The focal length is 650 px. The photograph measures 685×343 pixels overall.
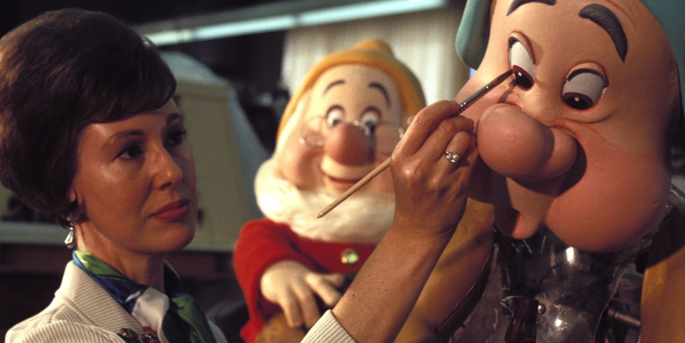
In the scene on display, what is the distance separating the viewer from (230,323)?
4.23 feet

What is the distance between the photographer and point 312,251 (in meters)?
1.29

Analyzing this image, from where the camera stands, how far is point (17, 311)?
1889mm

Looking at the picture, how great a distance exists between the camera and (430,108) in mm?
597

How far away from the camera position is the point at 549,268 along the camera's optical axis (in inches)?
27.2

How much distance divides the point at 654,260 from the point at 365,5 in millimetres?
4556

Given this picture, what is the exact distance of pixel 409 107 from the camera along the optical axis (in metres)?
1.35

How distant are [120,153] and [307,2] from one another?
4.62 m

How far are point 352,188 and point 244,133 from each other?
248 cm

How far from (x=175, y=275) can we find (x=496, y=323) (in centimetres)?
49

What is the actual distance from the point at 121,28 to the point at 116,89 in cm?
10

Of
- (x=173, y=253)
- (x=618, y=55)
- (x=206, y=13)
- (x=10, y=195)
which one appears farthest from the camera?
(x=206, y=13)

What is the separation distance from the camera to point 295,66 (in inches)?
236

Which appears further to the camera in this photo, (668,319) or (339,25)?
(339,25)

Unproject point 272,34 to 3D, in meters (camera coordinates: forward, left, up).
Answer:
(6.22, 0.66, 1.30)

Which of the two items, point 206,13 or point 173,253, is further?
point 206,13

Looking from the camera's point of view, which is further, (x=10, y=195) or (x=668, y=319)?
(x=10, y=195)

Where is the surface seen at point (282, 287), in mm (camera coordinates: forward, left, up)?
(1137, 105, -201)

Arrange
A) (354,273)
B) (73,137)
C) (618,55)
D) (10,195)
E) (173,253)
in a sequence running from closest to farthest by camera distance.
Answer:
(618,55) < (73,137) < (354,273) < (173,253) < (10,195)

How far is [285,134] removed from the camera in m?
1.38

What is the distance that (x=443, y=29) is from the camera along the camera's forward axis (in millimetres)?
5020

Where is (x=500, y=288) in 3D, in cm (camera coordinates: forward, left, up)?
(71, -17, -13)

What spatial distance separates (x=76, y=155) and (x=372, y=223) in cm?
60
